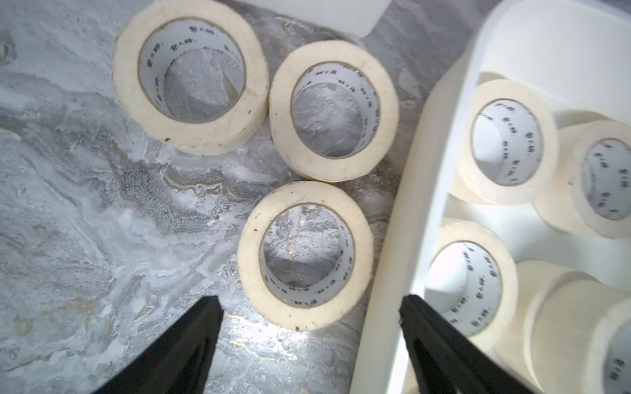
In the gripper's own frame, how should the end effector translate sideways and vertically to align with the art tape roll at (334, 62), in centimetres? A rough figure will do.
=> Right 2 centimetres and up 9 centimetres.
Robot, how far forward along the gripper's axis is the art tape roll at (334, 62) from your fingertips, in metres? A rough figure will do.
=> 0.16 metres.
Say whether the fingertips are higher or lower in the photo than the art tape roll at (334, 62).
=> Lower.
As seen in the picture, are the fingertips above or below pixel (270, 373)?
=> Above.
